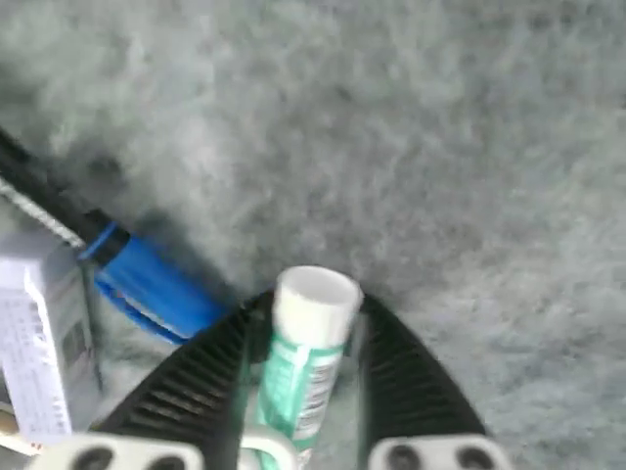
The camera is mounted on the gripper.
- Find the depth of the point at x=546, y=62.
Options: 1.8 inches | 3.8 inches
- 3.8 inches
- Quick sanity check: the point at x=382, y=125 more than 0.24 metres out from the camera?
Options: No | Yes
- No
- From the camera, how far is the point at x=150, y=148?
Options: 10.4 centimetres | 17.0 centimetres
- 10.4 centimetres
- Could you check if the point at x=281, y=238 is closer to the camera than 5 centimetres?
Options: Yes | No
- No
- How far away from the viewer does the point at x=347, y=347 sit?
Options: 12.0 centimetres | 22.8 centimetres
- 12.0 centimetres
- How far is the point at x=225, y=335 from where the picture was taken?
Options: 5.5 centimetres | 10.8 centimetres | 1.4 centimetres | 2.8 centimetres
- 10.8 centimetres
